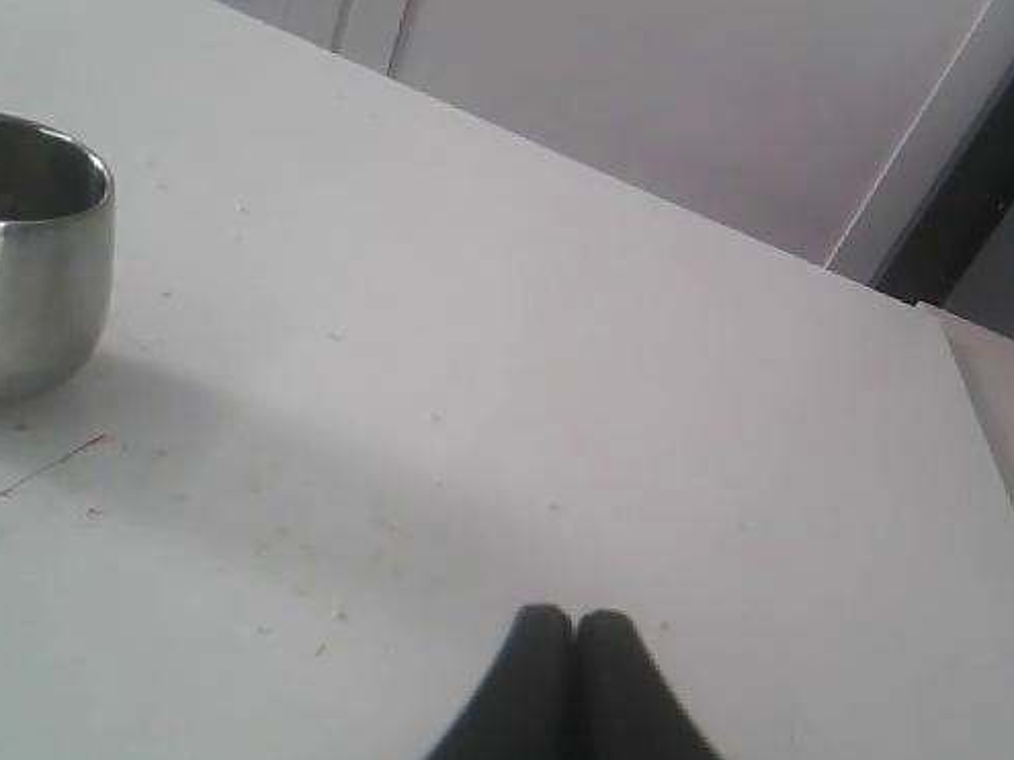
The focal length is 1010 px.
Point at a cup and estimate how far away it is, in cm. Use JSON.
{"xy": [5, 252], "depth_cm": 30.5}
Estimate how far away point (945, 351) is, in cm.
70.5
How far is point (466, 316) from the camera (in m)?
0.516
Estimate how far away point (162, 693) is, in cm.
29.1
